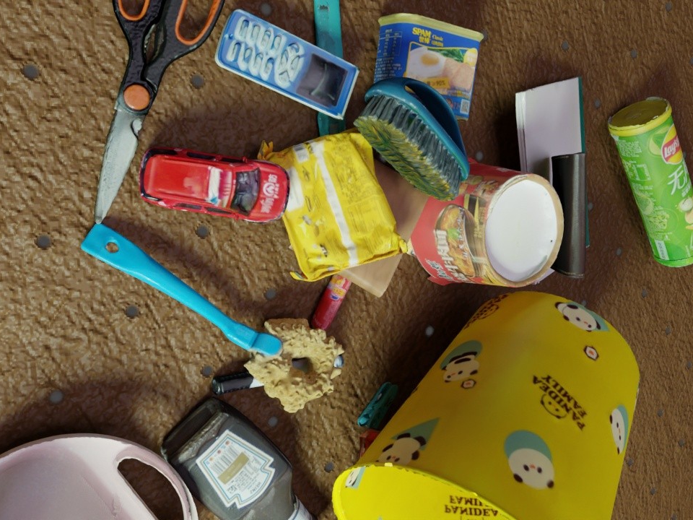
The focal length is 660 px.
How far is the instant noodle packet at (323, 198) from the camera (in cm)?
58.5
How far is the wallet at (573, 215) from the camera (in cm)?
68.0
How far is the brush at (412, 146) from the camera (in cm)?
58.4
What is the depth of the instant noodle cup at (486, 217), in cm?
66.7
